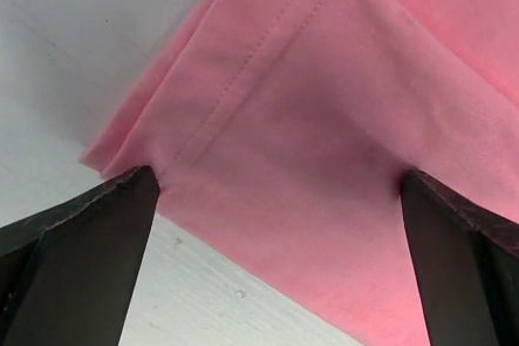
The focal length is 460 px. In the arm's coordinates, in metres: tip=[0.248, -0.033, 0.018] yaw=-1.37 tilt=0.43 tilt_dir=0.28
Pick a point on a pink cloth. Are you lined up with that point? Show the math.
Pink cloth: at (453, 11)
Going straight down, the gripper lands at: (277, 169)
Gap right in the picture ~ 0.050 m
Gap up in the picture ~ 0.054 m
Picture right, in the arm's axes = (cos(yaw), sin(yaw)) = (cos(-1.37), sin(-1.37)) = (0.199, -0.980)
Picture up, in the arm's axes = (-sin(yaw), cos(yaw)) = (0.980, 0.199)
Move = gap right * picture right + gap up * picture up = 0.050 * (0.199, -0.980) + 0.054 * (0.980, 0.199) = (0.063, -0.038) m
New position = tip + move = (0.248, -0.033) + (0.063, -0.038) = (0.311, -0.071) m
Length of the move = sqrt(0.063**2 + (-0.038)**2) = 0.074 m
Lined up (within 0.02 m)? 0.074 >= 0.02, so no
